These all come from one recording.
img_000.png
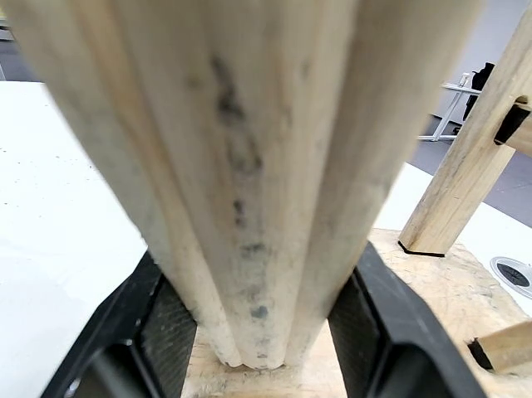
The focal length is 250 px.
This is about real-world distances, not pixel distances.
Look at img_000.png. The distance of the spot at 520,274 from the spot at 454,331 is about 0.123 meters.
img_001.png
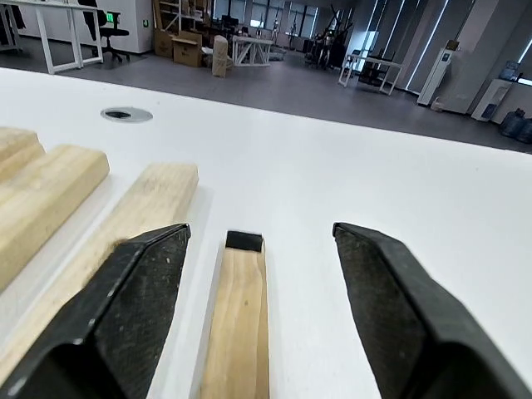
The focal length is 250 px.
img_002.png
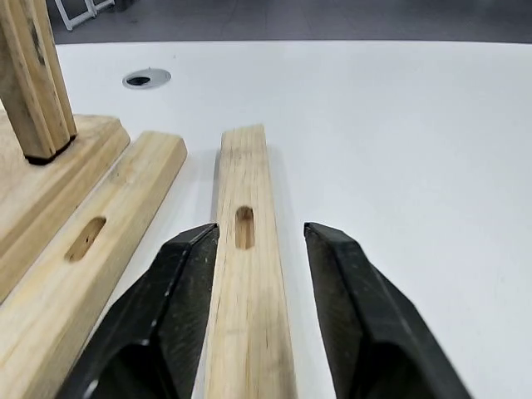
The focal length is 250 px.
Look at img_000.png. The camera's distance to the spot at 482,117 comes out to 0.166 meters.
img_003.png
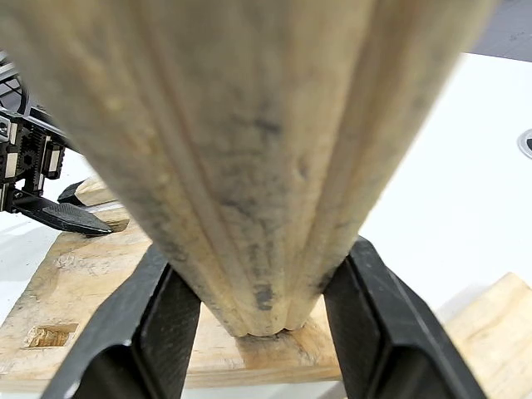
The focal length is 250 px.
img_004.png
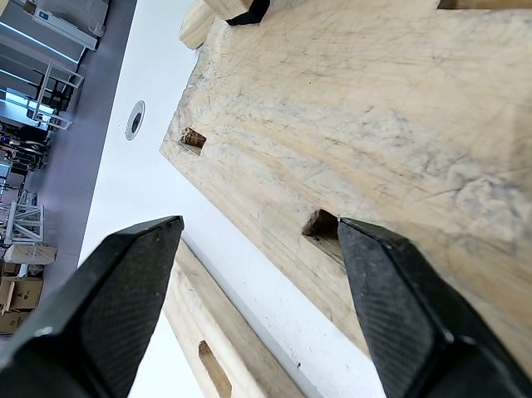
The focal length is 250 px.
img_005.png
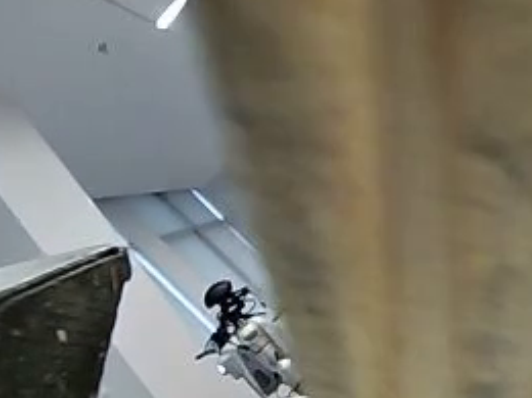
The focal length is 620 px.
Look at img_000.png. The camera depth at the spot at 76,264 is 0.168 meters.
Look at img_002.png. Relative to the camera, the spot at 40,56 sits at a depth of 0.155 meters.
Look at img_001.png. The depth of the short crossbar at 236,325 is 0.112 meters.
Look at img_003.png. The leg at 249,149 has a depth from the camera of 0.037 meters.
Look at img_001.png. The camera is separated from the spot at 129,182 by 0.203 meters.
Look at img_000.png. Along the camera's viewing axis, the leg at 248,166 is 0.042 meters out.
